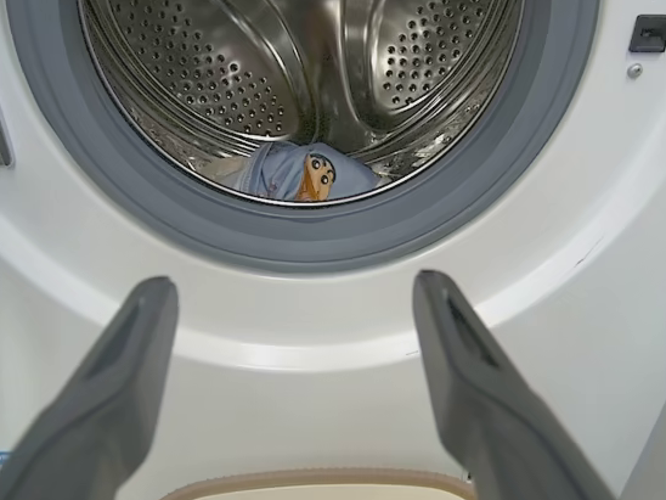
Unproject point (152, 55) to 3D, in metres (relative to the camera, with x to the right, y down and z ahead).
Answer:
(-0.199, -0.213, 0.638)

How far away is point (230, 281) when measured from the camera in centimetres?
41.3

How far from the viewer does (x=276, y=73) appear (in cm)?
66.1

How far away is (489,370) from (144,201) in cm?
31.8

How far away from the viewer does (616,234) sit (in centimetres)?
38.7

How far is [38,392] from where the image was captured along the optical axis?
1.416 feet

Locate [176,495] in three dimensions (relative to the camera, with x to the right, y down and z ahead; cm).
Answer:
(-11.2, 17.6, 44.4)

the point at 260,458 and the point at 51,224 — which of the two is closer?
the point at 51,224

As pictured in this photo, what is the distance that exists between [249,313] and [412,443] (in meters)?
0.18

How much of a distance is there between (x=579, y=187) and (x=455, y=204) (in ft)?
0.26

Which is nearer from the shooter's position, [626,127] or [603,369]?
[626,127]

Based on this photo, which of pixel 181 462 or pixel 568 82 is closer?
pixel 568 82

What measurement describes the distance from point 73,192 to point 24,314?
93 mm

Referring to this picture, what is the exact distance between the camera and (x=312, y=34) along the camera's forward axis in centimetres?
63.5

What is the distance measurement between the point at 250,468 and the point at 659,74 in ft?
1.34

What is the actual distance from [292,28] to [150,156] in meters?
0.31

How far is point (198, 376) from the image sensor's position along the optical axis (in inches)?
17.22

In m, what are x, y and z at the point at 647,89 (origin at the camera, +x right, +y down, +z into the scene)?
(0.184, -0.093, 0.347)

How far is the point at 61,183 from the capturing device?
356 millimetres

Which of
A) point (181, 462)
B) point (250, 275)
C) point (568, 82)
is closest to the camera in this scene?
point (568, 82)

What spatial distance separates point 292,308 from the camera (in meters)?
0.43

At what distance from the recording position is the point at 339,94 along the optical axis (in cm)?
67.4

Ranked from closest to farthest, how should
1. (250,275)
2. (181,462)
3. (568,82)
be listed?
(568,82) → (250,275) → (181,462)
